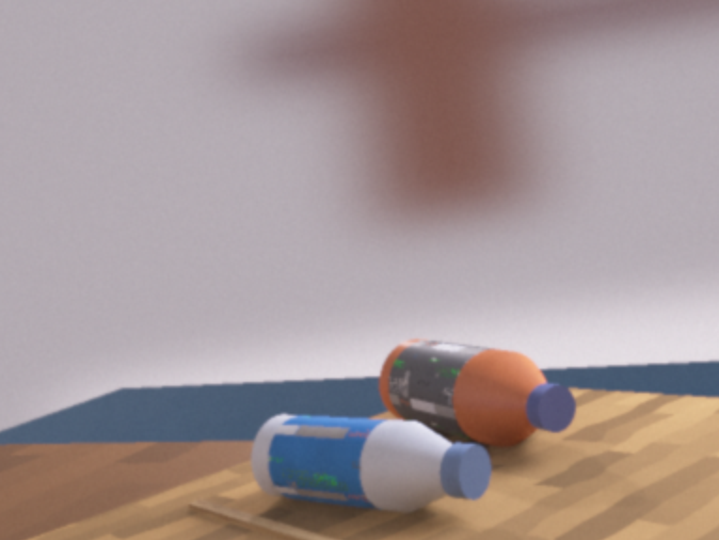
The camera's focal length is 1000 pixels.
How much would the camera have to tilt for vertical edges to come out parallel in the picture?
5°.

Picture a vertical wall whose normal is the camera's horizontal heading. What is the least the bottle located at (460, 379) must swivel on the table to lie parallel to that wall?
63°.

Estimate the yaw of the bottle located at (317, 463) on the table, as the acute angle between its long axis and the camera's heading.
48°.

